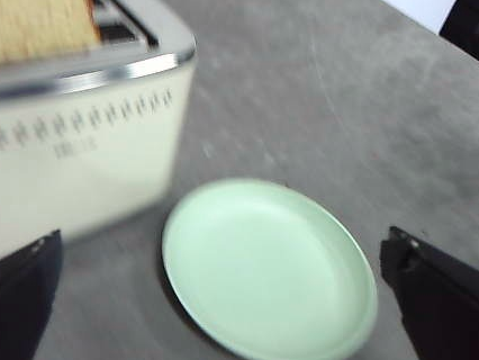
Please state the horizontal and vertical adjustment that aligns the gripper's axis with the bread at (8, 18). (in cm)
14.6 centimetres left and 2.9 centimetres up

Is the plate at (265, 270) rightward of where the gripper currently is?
Yep

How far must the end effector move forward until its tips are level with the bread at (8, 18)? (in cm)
23.8 centimetres

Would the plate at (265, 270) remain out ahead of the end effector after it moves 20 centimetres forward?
Yep

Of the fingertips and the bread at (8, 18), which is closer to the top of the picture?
The bread at (8, 18)

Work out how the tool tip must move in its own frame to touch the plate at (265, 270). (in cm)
3.9 centimetres right, 21.5 centimetres down and 30.1 centimetres forward

